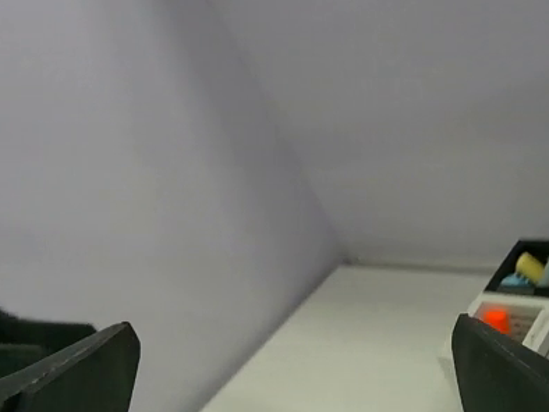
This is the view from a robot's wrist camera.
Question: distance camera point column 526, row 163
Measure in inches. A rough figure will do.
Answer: about 30 in

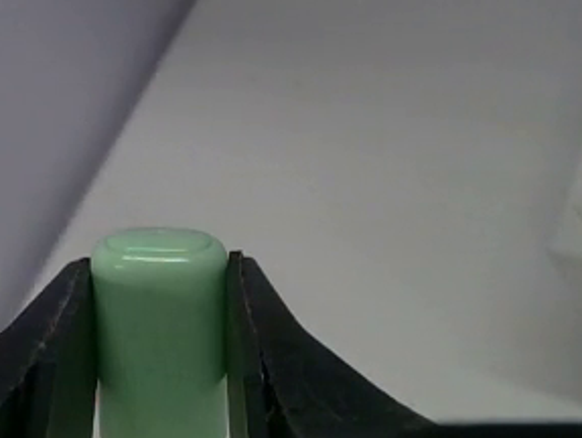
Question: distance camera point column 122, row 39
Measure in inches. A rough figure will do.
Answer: about 30 in

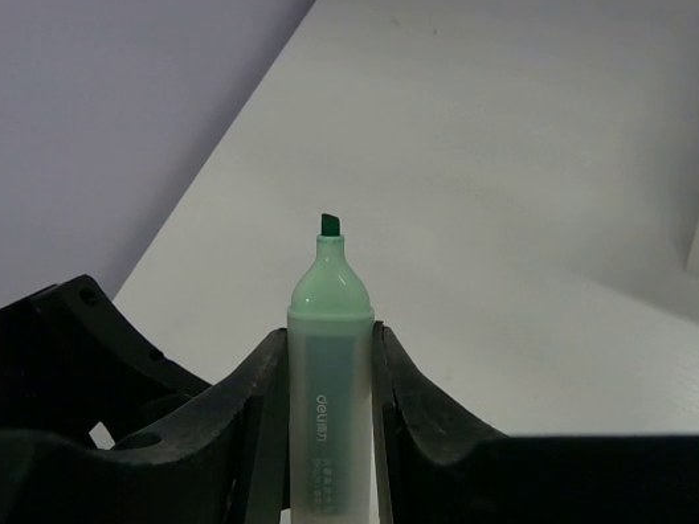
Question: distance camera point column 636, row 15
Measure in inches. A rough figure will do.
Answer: about 17 in

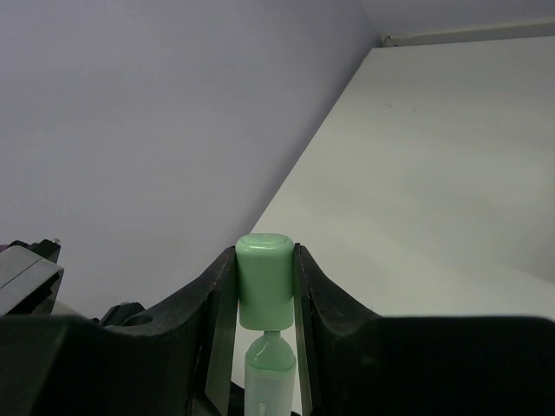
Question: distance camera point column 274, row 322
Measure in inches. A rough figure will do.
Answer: about 6 in

